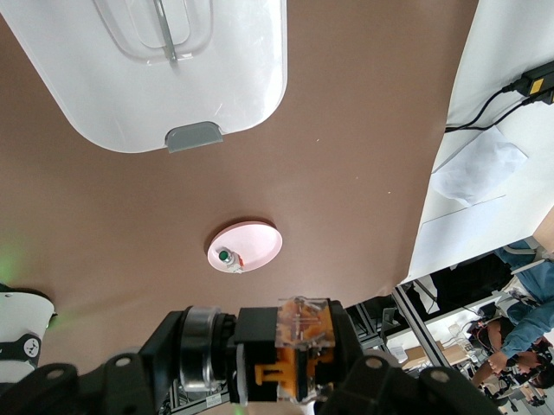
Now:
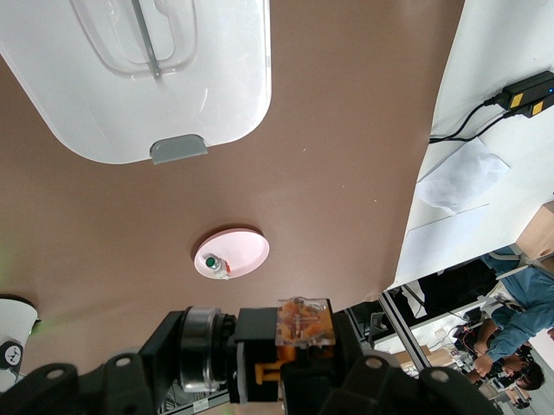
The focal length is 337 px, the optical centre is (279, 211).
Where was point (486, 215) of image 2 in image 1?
[502, 207]
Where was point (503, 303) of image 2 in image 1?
[518, 299]
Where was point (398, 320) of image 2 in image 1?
[412, 314]
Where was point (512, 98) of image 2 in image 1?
[532, 84]
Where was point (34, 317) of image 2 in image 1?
[50, 311]
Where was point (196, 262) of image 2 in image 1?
[210, 255]
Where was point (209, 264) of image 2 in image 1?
[223, 258]
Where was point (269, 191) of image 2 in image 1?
[282, 183]
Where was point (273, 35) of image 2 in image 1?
[287, 22]
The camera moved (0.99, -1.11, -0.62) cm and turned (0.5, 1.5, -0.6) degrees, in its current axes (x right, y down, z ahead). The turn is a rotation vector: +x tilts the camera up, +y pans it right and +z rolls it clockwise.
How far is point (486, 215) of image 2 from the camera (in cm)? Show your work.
Match in image 1: (502, 207)
Lens distortion: small
With the camera's turn undone = (502, 207) rotated by (-0.5, -1.5, 0.6) degrees = (490, 212)
Disparity in x = 490 - 486 = 4 px, too small to triangulate
Depth by eye ~ 112.9 cm
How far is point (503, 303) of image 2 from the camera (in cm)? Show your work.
Match in image 1: (518, 299)
Lens distortion: small
With the camera's turn undone = (518, 299) rotated by (-0.5, -1.5, 0.6) degrees = (505, 303)
Disparity in x = 505 - 503 = 2 px, too small to triangulate
Depth by eye ~ 211.8 cm
